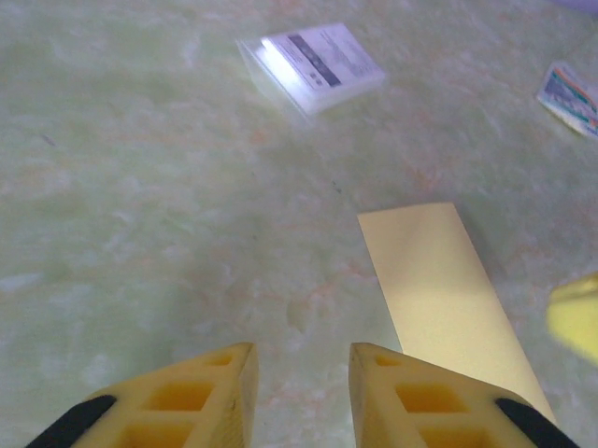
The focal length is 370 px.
Say the depth of the surface at (294, 360). Around 217 mm.
what is distance of the surface at (562, 330) to the camera Looks like 166 mm.
How far away does the surface at (459, 70) sit from the point where this was shot? Looks like 410 mm.
depth of the surface at (289, 182) Around 267 mm.
Tell me: the surface at (88, 64) or the surface at (64, 278), which is nearer the camera? The surface at (64, 278), by the look of it.
